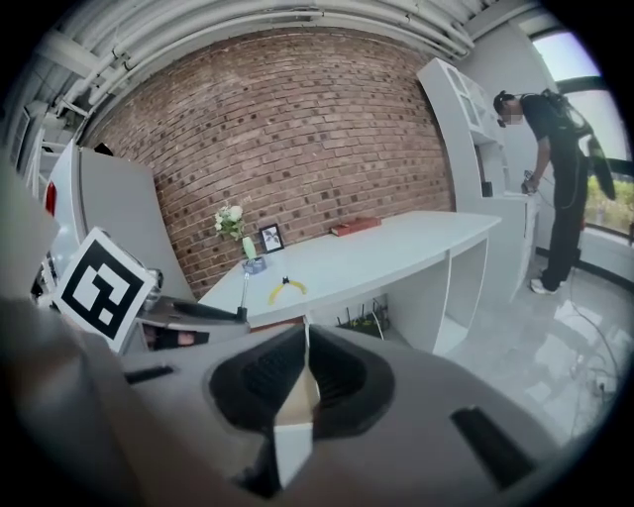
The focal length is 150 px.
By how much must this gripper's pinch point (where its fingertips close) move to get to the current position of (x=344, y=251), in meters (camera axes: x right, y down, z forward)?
(0.118, -0.062, 0.415)

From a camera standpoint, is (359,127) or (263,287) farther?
(359,127)

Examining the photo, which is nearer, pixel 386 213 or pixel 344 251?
pixel 344 251

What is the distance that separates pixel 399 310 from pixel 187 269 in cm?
136.4

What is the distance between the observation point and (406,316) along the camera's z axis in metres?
0.746

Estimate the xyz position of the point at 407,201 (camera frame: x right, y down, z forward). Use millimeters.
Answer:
(666, -367, 920)

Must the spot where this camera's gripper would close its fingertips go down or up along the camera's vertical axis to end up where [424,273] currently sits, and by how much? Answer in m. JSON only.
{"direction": "down", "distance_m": 0.033}

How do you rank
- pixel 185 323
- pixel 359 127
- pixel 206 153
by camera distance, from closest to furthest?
pixel 185 323
pixel 206 153
pixel 359 127

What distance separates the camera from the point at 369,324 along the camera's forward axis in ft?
3.147

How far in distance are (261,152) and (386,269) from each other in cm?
85.0

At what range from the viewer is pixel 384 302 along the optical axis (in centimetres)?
95.4

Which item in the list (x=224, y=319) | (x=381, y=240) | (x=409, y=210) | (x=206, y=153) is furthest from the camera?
(x=409, y=210)

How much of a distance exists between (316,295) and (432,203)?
123.2 centimetres

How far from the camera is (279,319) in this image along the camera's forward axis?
37.6cm

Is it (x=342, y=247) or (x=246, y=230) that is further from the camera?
(x=246, y=230)

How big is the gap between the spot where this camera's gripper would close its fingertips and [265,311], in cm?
21.6

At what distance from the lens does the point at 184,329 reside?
0.102 meters

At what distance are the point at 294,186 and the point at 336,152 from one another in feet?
1.070

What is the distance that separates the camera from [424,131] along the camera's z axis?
805 mm

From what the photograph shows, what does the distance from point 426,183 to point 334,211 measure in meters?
0.782

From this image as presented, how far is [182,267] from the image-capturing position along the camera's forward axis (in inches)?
31.47

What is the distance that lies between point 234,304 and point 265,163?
73.8 cm

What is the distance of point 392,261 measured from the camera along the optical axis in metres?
0.346

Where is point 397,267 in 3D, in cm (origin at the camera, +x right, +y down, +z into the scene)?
(19.2, 3.2, 31.2)

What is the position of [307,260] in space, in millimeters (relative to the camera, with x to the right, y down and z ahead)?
(-18, 25, 526)

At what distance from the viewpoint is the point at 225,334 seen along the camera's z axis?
142 mm

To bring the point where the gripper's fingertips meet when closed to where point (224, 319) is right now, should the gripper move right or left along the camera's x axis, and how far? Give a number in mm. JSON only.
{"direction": "left", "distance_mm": 107}
